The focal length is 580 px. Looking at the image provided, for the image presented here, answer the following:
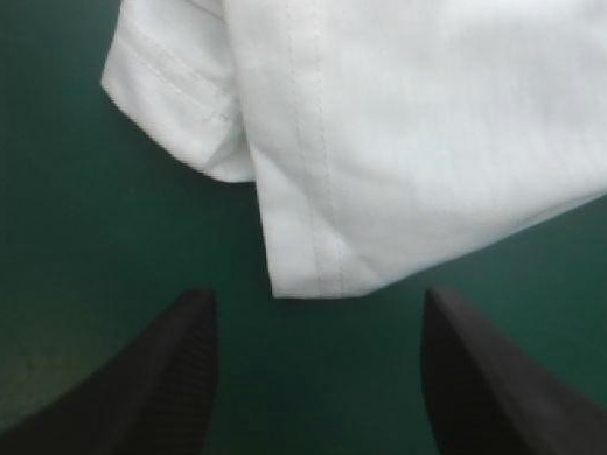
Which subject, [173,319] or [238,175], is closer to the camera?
[173,319]

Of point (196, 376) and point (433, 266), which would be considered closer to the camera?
point (196, 376)

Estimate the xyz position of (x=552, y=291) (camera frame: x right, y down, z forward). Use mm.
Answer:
(75, 19, 176)

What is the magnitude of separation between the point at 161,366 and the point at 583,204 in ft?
0.46

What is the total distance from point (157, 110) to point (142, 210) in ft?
0.11

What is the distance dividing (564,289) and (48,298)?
0.499ft

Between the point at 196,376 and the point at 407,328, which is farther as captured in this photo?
the point at 407,328

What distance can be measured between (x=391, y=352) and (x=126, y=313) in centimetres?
7.9

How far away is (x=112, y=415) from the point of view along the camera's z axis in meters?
0.08

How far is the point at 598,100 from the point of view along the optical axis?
167mm

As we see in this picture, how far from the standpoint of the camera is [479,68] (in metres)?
0.16

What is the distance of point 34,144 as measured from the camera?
0.17 metres

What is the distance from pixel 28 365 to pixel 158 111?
0.08 metres

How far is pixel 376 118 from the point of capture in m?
0.15

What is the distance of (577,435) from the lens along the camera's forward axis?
7.0 cm

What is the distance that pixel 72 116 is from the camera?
0.552 ft

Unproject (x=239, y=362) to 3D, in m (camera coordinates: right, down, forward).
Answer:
(-0.019, 0.039, 0.175)

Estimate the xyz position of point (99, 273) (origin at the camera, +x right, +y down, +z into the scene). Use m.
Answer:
(-0.059, 0.013, 0.171)

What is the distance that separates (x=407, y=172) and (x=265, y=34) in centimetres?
5.2

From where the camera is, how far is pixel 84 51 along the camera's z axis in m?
0.17

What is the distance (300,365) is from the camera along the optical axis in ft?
0.58
